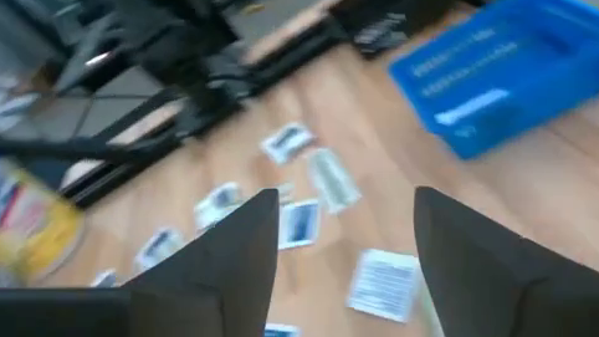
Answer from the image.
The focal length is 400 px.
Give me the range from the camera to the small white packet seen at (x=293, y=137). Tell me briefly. About 0.478 m from the camera.
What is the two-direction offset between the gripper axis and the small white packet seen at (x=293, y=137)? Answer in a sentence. You'd move 0.032 m to the left and 0.115 m down.
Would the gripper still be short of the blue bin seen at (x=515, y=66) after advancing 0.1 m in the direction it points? Yep.
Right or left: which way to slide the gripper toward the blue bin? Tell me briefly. Right, I think.
